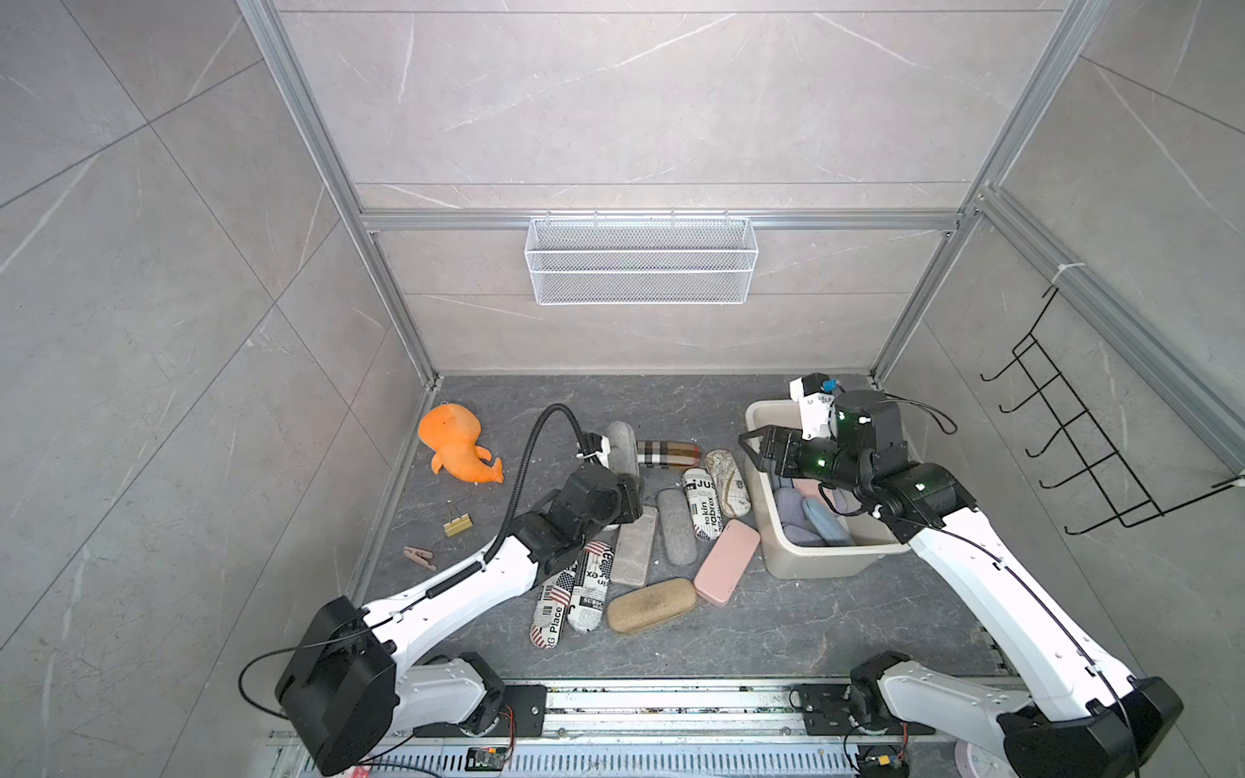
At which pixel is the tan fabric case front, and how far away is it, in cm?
(625, 610), 82.5 cm
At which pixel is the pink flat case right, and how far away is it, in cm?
(731, 552), 90.2 cm
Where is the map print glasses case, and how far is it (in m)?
(733, 494), 0.970 m
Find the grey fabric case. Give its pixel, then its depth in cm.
(679, 539), 90.4 cm
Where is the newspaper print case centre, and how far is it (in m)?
(708, 520), 0.933 m
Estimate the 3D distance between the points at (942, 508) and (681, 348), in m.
0.799
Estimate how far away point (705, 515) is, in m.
0.934
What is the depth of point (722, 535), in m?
0.920
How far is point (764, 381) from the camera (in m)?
1.216
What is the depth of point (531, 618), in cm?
83.3
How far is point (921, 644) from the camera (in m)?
0.819
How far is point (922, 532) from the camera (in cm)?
48.4
